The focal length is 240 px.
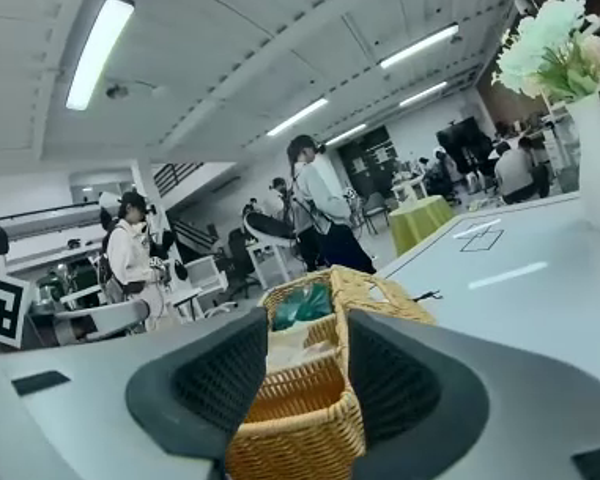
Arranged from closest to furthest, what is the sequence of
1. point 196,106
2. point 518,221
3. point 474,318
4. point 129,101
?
1. point 474,318
2. point 518,221
3. point 129,101
4. point 196,106

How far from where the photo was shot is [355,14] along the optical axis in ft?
6.434

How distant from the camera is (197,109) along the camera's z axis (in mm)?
2920

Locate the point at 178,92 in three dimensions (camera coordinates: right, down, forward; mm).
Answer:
(-1573, -1819, 2441)

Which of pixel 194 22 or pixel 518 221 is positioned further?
pixel 194 22

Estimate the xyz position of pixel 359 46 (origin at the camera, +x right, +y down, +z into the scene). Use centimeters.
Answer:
(87.1, -275.7, 264.2)

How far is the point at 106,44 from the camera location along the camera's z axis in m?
1.025

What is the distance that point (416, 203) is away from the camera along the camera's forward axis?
2012 mm

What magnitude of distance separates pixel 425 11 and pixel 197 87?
3305mm

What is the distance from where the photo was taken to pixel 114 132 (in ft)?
8.705

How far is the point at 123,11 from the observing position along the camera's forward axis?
2.793 feet

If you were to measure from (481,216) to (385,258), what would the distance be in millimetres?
2671

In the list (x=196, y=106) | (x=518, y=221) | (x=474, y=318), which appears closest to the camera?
(x=474, y=318)

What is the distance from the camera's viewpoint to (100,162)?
2.805 meters

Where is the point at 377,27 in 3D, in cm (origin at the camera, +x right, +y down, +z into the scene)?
(103.9, -278.2, 227.5)

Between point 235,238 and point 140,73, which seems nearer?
point 140,73

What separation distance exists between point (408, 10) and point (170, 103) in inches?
134.89

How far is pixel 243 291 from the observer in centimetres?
426.6

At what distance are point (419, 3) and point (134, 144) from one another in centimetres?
470.2

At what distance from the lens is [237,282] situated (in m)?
4.293

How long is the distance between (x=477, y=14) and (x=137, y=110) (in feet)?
17.669

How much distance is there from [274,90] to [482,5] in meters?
3.648

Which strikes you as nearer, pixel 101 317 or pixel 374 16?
pixel 101 317
